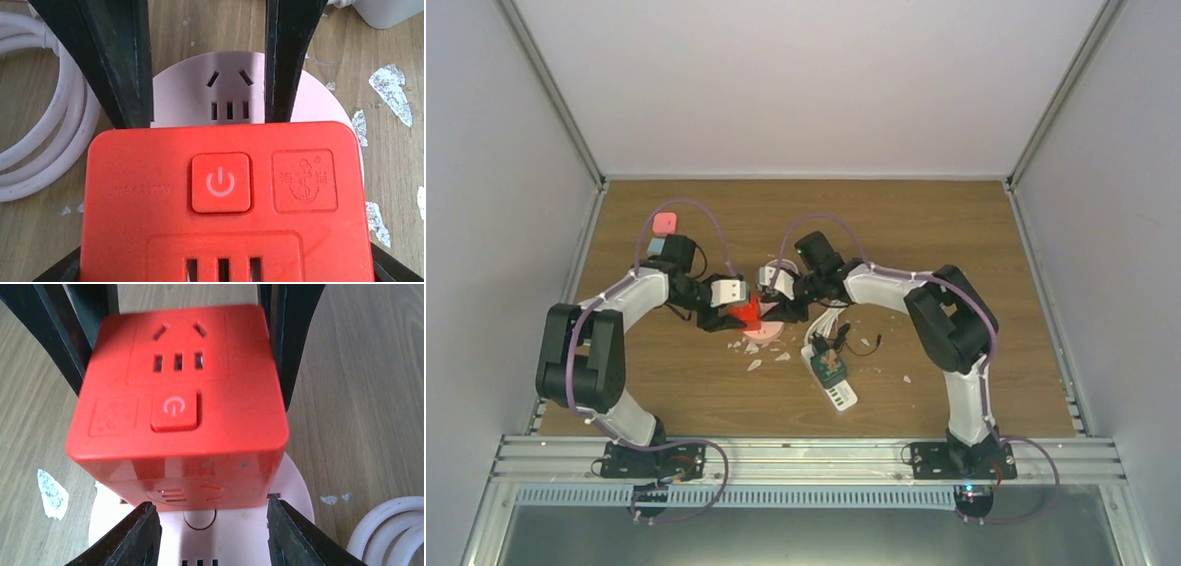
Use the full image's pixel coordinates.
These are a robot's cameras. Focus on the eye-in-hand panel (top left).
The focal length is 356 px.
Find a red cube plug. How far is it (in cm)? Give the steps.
Location: (224, 229)
Endpoints: (82, 234), (368, 234)
Size in pixels = 368 - 82 = 286 px
Actual size ≈ 5.7 cm
Distance = focal length · actual size / size in pixels = 356 · 5.7 / 286 = 7.1 cm
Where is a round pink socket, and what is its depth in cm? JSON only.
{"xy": [229, 84], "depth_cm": 15.3}
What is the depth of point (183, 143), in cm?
7.6
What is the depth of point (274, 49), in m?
0.09
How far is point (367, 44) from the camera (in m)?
0.19
